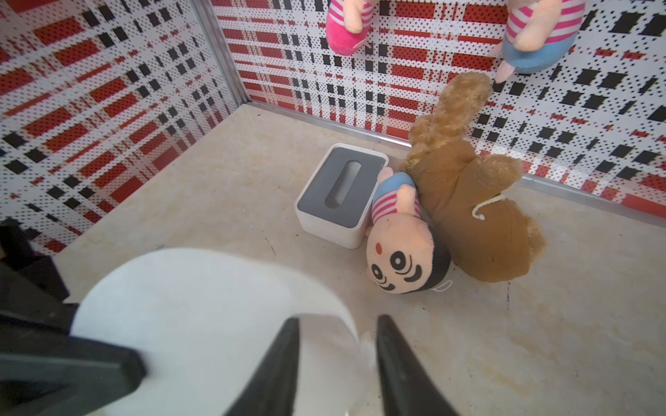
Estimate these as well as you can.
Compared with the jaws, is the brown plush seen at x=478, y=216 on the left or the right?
right

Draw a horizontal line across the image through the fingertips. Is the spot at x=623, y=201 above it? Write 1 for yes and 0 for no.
1

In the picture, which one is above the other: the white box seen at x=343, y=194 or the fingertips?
the white box seen at x=343, y=194

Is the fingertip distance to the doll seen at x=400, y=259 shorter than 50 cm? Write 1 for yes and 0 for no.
1

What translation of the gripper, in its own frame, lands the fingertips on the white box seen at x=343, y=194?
right: 1.1 cm, then down: 8.4 cm, then forward: 32.2 cm

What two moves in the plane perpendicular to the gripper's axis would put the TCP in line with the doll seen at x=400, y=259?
right: 8.1 cm, then down: 10.4 cm

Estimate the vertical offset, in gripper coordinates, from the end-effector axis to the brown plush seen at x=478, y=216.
down: 6.7 cm

